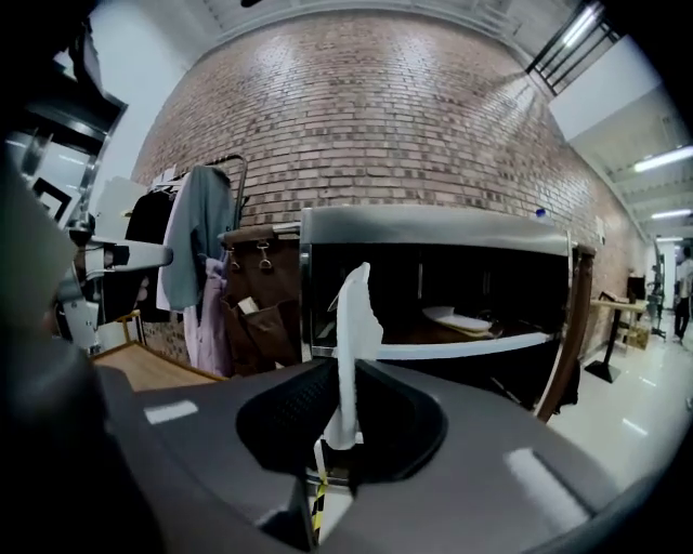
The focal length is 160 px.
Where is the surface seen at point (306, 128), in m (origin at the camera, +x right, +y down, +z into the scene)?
(-0.250, -0.888, 0.772)

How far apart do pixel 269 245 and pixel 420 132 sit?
105.6 cm

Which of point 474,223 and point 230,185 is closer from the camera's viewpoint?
point 474,223

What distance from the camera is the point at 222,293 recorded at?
0.515 meters

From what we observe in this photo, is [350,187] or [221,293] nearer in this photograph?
[221,293]

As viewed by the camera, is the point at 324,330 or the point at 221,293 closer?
the point at 324,330

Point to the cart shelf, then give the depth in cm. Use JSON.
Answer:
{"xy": [468, 350], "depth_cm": 31.9}

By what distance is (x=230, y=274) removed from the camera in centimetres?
39.3

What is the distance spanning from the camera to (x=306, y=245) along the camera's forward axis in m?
0.322

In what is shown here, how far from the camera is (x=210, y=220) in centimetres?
52.0

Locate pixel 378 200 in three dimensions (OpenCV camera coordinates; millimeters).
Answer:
(149, -371, 763)

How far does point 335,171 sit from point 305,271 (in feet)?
2.296

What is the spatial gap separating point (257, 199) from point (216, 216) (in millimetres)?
307

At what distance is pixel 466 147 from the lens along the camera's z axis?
718mm

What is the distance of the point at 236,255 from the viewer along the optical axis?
36.8 centimetres

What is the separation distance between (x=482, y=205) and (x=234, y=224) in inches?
49.06

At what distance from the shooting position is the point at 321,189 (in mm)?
779

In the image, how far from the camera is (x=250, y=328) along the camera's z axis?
32.8 cm

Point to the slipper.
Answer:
[354, 324]
